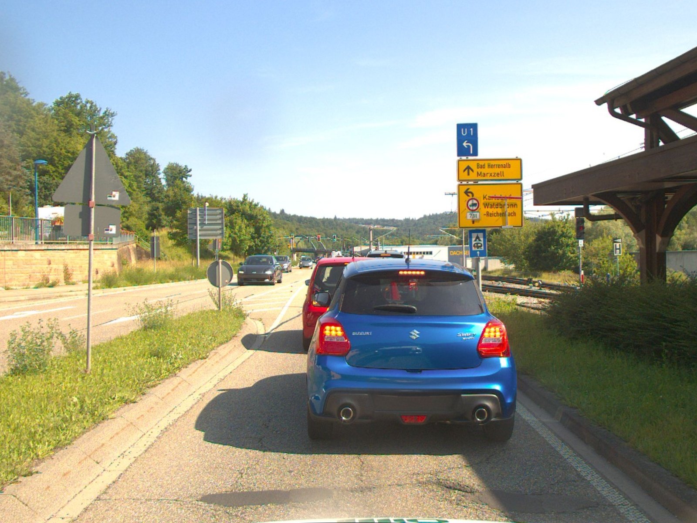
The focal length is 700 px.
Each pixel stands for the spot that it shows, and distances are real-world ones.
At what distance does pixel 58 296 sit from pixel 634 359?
20210 millimetres

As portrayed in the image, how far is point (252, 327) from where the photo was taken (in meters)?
14.0

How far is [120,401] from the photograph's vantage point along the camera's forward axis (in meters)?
6.53

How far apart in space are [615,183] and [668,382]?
4.74 metres

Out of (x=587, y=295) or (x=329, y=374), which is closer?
(x=329, y=374)

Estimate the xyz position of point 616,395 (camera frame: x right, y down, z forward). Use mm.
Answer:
(2593, 1238, 6796)

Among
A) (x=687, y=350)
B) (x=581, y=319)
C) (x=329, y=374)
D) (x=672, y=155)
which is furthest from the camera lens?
(x=581, y=319)

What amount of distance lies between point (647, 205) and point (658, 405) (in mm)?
7985

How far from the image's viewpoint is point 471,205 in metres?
19.5

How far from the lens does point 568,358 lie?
8829mm

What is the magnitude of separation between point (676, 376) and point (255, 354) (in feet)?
19.2

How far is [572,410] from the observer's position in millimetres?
6596

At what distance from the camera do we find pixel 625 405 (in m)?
6.19

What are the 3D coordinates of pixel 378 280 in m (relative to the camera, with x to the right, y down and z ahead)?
(0.24, 0.15, 5.75)

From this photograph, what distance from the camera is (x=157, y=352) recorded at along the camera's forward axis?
9.08 m

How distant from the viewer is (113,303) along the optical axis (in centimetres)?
2205

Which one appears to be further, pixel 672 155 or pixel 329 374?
pixel 672 155

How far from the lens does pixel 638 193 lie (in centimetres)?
1302

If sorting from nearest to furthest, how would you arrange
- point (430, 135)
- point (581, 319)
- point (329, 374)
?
1. point (329, 374)
2. point (581, 319)
3. point (430, 135)

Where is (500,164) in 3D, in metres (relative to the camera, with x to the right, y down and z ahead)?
(4.20, -2.57, 19.42)

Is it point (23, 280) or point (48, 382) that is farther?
point (23, 280)

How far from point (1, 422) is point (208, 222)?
56.1 meters

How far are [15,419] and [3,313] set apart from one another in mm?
14107
